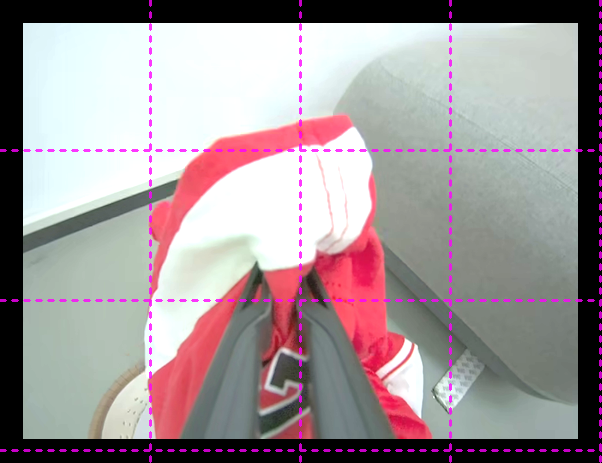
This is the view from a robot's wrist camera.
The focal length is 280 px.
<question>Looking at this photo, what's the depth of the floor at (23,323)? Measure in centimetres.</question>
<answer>Roughly 41.6 cm.</answer>
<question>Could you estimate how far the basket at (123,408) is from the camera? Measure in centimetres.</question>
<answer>Roughly 28.2 cm.</answer>
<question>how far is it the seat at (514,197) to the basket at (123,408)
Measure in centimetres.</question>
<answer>Roughly 49.9 cm.</answer>
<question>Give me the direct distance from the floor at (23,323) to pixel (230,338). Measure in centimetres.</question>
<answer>Roughly 58.2 cm.</answer>
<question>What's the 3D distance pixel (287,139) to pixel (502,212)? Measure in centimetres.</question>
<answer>Roughly 34.8 cm.</answer>
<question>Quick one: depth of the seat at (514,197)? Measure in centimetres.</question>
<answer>Roughly 33.6 cm.</answer>
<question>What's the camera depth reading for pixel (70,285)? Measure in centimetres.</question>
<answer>Roughly 47.0 cm.</answer>
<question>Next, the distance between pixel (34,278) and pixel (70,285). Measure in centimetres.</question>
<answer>Roughly 7.0 cm.</answer>
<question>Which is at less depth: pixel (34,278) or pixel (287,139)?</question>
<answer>Pixel (287,139).</answer>
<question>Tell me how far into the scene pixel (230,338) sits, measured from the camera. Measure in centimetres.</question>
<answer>Roughly 6.7 cm.</answer>
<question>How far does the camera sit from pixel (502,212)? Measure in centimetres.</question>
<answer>Roughly 34.4 cm.</answer>
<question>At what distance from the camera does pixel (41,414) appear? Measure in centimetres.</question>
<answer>Roughly 34.9 cm.</answer>
